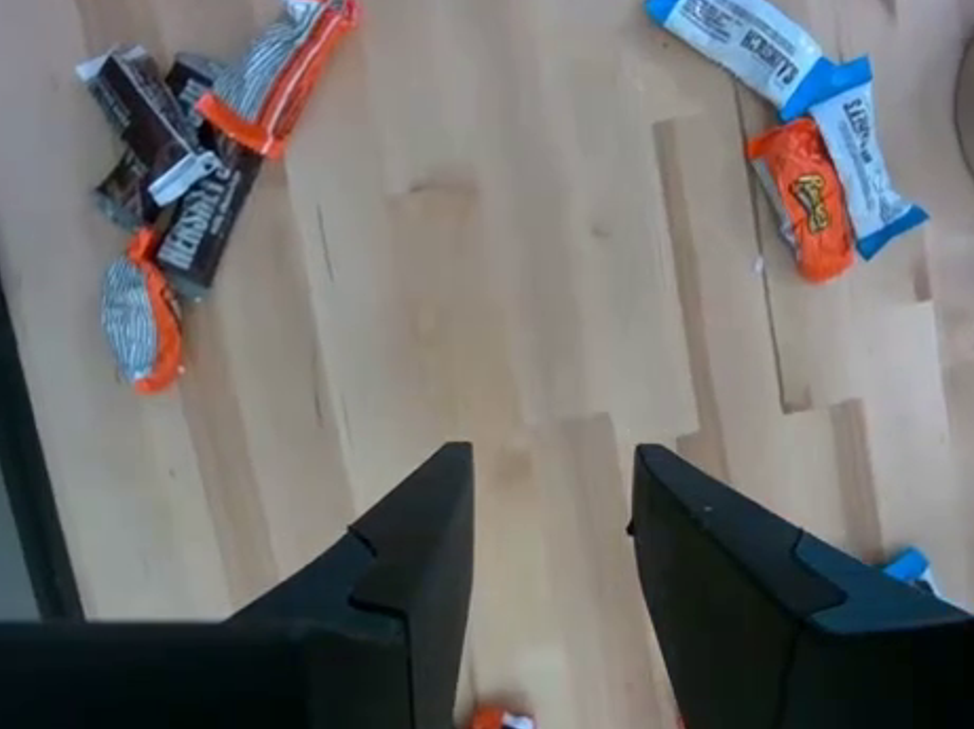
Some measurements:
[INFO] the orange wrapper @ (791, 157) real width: 1.3 in
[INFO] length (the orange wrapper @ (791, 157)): 3.0 in
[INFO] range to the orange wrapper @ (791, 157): 12.7 in
